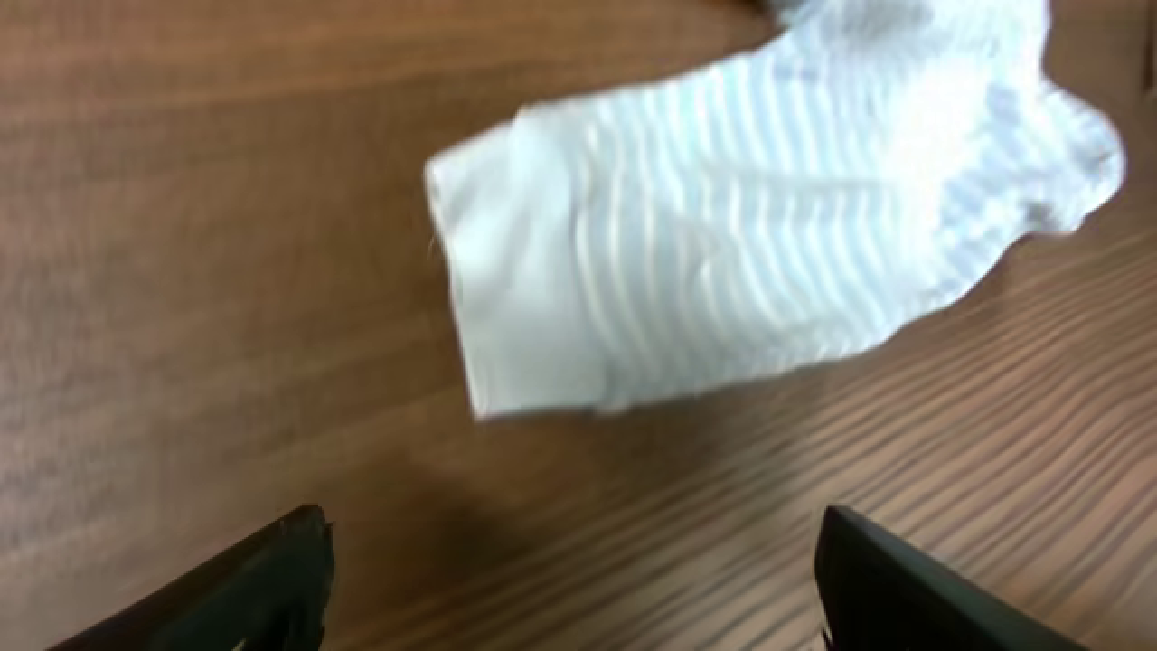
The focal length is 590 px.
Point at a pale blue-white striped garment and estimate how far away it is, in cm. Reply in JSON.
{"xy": [709, 223], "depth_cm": 18.5}
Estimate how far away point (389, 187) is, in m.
0.14
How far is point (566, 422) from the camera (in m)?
0.16
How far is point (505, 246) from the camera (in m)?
0.15
